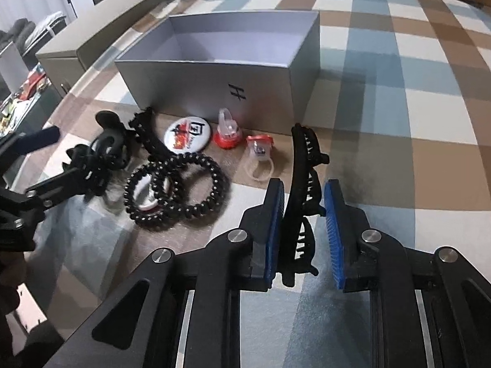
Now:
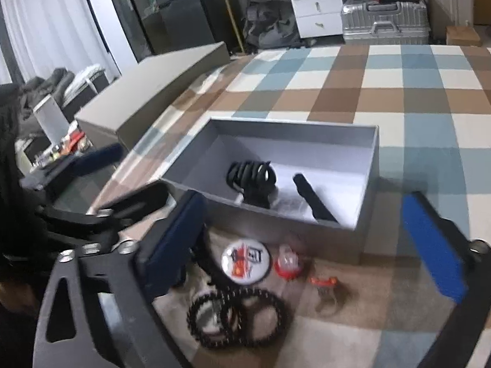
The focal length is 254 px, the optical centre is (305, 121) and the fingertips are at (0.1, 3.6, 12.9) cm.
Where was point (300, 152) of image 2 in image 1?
[246, 41]
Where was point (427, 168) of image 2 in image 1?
[366, 65]
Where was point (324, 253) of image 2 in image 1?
[263, 123]
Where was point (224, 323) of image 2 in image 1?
[158, 190]
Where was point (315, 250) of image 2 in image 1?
[254, 123]
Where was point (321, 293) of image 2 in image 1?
[257, 153]
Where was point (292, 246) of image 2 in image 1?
[231, 112]
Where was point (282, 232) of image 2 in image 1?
[223, 94]
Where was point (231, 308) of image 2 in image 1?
[168, 176]
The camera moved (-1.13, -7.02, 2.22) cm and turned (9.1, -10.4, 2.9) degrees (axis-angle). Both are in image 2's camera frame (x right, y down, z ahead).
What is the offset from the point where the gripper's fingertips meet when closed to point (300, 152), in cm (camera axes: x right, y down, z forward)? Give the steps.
In image 1: (246, 41)
Lens distortion: small
Without the rotation = (246, 41) rotated by (-9.1, 10.4, -2.9) degrees = (292, 87)
Shift in y = 87 − 152 = -65 px
Pixels from centre = 87 − 121 = -34 px
Depth = (focal length × move down − pixels from centre × move ahead) / shift = (254 × (-7.02) − (-34) × 2.22) / (-65) = (-1783.08 − (-75.48)) / (-65) = -1707.6 / (-65) = 26.3 cm
Right of the camera = (x − centre x) × depth / focal length = (300 − 305) × 26.3 / 254 = -0.5 cm
Down from the camera = (y − centre y) × depth / focal length = (152 − 121) × 26.3 / 254 = 3.2 cm
From the fingertips = (right, down, depth) − fingertips = (-0.5, 3.2, 26.3) − (0.1, 3.6, 12.9) = (-0.6, -0.4, 13.4) cm
Between the fingers? no
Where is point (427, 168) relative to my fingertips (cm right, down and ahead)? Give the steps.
In image 1: (366, 65)
Lens distortion: too large to triangulate
Depth by eye ≈ 23.2 cm
Right of the camera ≈ 12.3 cm
Down from the camera ≈ 4.8 cm
From the fingertips = (right, down, depth) − fingertips = (12.3, 4.8, 23.2) − (0.1, 3.6, 12.9) = (12.2, 1.2, 10.3) cm
Between the fingers? no
